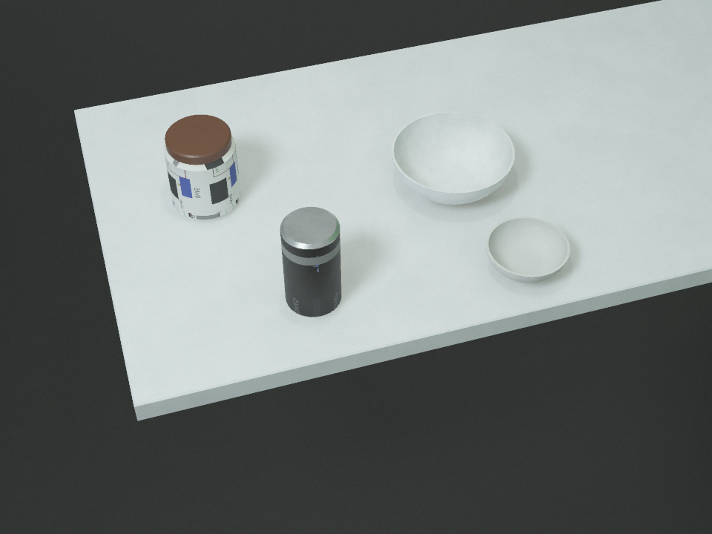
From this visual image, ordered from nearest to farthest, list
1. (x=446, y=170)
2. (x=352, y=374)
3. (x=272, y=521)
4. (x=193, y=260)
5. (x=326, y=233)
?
(x=326, y=233)
(x=193, y=260)
(x=446, y=170)
(x=272, y=521)
(x=352, y=374)

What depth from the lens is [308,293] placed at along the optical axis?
1275 mm

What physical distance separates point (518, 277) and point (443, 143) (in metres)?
0.261

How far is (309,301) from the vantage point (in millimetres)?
1285

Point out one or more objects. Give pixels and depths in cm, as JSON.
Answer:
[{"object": "can", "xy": [311, 261], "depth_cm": 123.6}]

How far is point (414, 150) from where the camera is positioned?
1.477 metres

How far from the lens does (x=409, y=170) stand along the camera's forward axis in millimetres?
1461

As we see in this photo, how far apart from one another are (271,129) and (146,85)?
1.217 meters

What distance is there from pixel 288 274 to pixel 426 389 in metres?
0.845

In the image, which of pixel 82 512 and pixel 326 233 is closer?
pixel 326 233

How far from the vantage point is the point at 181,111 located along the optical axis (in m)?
1.566

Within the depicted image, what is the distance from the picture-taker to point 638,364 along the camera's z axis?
2.097 meters

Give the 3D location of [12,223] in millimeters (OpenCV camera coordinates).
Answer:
(-718, -91, 2359)

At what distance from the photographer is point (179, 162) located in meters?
1.357

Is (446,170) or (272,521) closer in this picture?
(446,170)

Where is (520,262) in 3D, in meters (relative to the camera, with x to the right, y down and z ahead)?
(0.198, -0.006, 1.363)

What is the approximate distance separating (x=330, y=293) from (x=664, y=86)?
62.8cm

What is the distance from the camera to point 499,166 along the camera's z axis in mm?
1453
